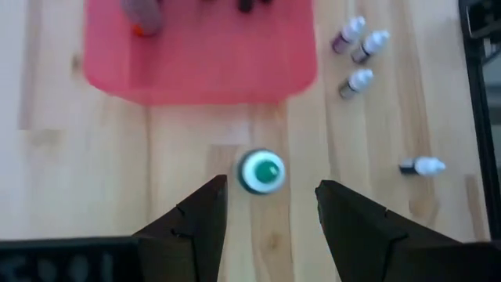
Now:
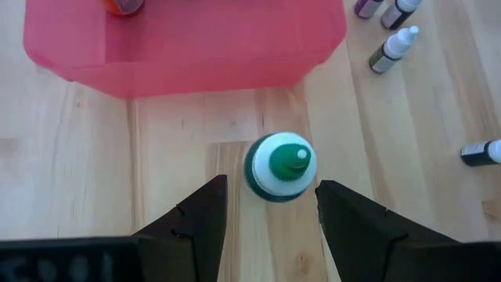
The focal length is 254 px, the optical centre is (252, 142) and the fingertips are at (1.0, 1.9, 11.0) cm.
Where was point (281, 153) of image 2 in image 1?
[261, 167]
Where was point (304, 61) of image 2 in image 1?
[284, 92]
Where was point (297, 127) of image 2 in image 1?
[278, 137]
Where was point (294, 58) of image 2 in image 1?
[279, 92]
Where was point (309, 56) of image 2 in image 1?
[288, 90]
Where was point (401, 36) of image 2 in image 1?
[360, 77]
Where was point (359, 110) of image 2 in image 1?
[327, 126]
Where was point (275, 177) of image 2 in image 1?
[258, 180]
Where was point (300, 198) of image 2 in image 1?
[274, 194]
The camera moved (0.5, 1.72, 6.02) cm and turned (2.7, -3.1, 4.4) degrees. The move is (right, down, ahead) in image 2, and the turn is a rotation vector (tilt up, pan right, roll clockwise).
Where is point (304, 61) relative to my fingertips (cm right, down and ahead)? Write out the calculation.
In image 1: (284, 92)
Lens distortion: small
Corrected for the turn = (284, 92) rotated by (-2.7, 3.1, -4.4) degrees = (294, 101)
Shift in y = 101 - 61 = 40 px
Pixels from centre = 101 - 142 = -41 px
Depth = (focal length · move down - pixels from centre · move ahead) / shift = (254 · 1.72 - (-41) · 6.02) / 40 = (436.88 - (-246.82)) / 40 = 683.7 / 40 = 17.1 cm
Right of the camera = (x - centre x) · depth / focal length = (304 - 252) · 17.1 / 254 = 3.5 cm
Down from the camera = (y - centre y) · depth / focal length = (61 - 142) · 17.1 / 254 = -5.5 cm
From the fingertips = (right, down, depth) - fingertips = (3.5, -5.5, 17.1) - (1.0, 1.9, 11.0) = (2.5, -7.4, 6.1) cm
Between the fingers? no
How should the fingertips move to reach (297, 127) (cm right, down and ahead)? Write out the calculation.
In image 1: (278, 137)
Lens distortion: small
Corrected for the turn = (278, 137) rotated by (-2.7, 3.1, -4.4) degrees = (292, 146)
Shift in y = 146 - 127 = 19 px
Pixels from centre = 146 - 142 = 4 px
Depth = (focal length · move down - pixels from centre · move ahead) / shift = (254 · 1.72 - 4 · 6.02) / 19 = (436.88 - 24.08) / 19 = 412.8 / 19 = 21.7 cm
Right of the camera = (x - centre x) · depth / focal length = (297 - 252) · 21.7 / 254 = 3.8 cm
Down from the camera = (y - centre y) · depth / focal length = (127 - 142) · 21.7 / 254 = -1.3 cm
From the fingertips = (right, down, depth) - fingertips = (3.8, -1.3, 21.7) - (1.0, 1.9, 11.0) = (2.8, -3.2, 10.7) cm
Between the fingers? no
